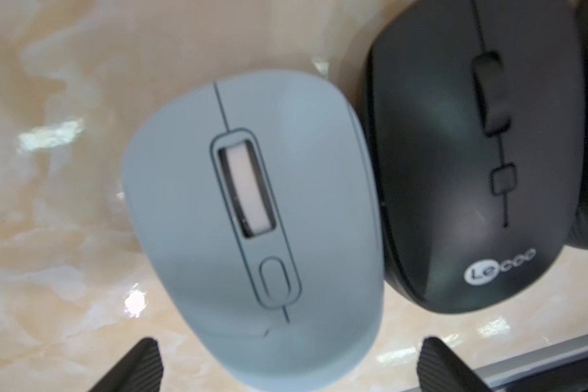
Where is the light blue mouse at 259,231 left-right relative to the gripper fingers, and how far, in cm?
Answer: left: 0.7 cm
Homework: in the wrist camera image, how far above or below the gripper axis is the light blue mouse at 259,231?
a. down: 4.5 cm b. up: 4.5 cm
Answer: b. up: 4.5 cm
